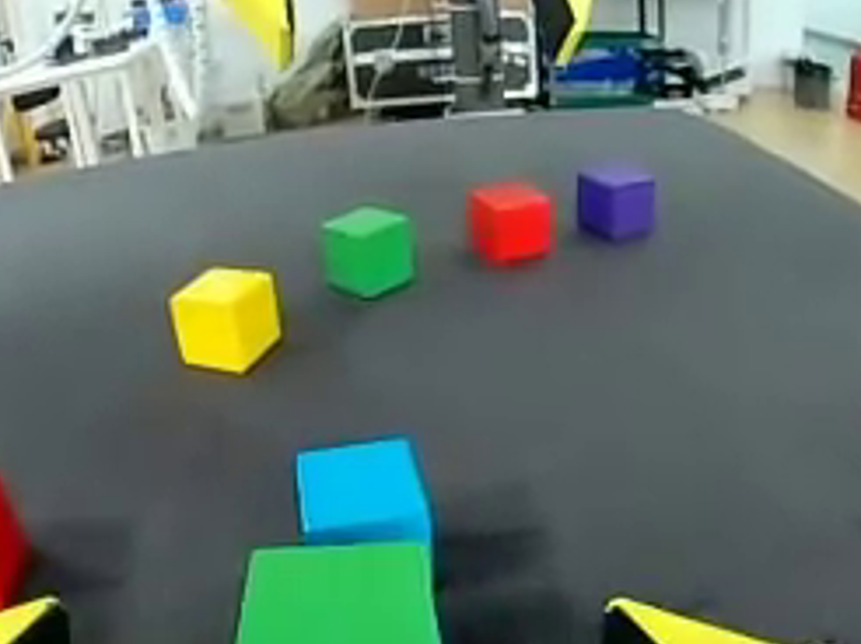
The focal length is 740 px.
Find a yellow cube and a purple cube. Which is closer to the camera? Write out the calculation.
Yellow cube: pixel (225, 309), depth: about 27.7 cm
Purple cube: pixel (614, 194), depth: about 35.3 cm
Compare the depths: 27.7 < 35.3
Answer: yellow cube
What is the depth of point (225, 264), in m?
0.38
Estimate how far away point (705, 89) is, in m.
3.91
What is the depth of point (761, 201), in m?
0.40
